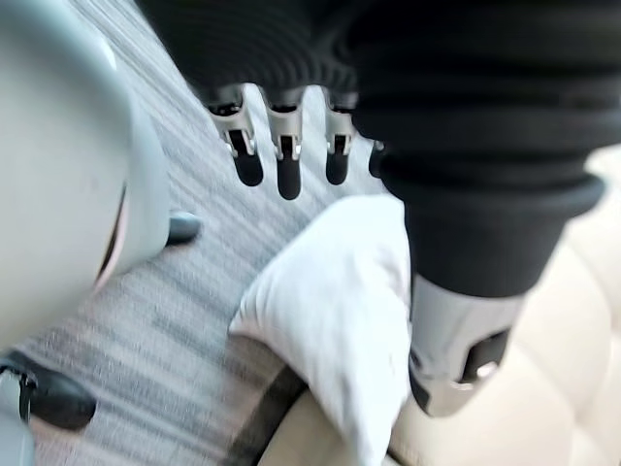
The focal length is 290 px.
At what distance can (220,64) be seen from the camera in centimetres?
7.1

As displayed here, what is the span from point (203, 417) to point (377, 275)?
18.12 inches

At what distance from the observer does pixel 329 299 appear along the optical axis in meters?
0.44

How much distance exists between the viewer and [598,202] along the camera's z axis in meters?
0.05

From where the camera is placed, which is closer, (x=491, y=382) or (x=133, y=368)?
(x=491, y=382)

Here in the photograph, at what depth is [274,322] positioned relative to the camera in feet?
1.60

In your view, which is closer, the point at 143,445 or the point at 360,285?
the point at 360,285

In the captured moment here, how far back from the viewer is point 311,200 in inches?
28.49

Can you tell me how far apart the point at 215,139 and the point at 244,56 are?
0.61 meters

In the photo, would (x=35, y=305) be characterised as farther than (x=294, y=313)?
No

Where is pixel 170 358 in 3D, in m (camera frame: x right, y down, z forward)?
(-0.283, 0.223, 0.556)

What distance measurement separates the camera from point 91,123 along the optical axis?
189 millimetres

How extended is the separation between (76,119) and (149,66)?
0.51m

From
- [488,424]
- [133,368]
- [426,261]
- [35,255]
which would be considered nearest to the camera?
[426,261]

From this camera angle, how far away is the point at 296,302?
18.63 inches

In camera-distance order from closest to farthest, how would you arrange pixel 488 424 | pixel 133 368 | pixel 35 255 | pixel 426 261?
pixel 426 261
pixel 35 255
pixel 488 424
pixel 133 368

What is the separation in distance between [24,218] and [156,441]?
55.6 centimetres

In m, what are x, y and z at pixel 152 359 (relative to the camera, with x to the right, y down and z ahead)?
(-0.308, 0.220, 0.542)

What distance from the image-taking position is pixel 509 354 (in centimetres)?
42.7

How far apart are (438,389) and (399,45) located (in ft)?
0.27

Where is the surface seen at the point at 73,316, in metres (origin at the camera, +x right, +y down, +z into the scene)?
(-0.409, 0.125, 0.486)

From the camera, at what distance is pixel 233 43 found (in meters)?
0.06
